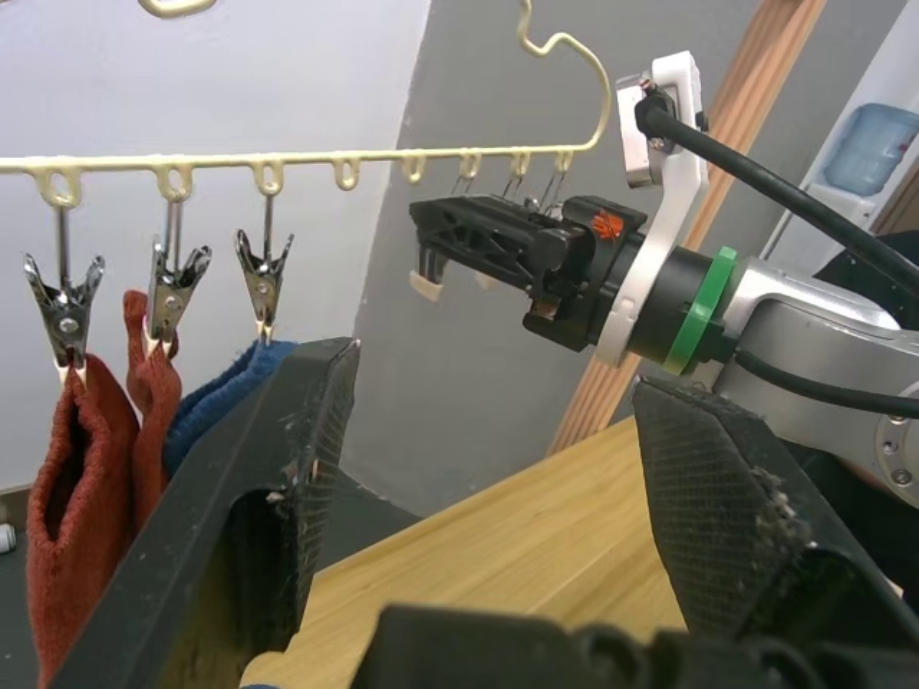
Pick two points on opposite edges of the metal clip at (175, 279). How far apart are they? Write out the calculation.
Real size: about 1.4 cm
Edge pixels: (151, 277), (198, 282)
Size in the image = sqrt((198 - 151)^2 + (282 - 277)^2) = 47 px
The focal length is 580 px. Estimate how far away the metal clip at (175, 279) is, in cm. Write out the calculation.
Depth = focal length * real size / size in the image = 580 * 1.4 / 47 = 17.3 cm
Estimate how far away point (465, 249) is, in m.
0.22
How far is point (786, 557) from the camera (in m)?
0.06
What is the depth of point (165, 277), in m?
0.17
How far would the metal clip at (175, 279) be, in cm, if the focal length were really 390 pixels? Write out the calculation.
Depth = focal length * real size / size in the image = 390 * 1.4 / 47 = 11.6 cm
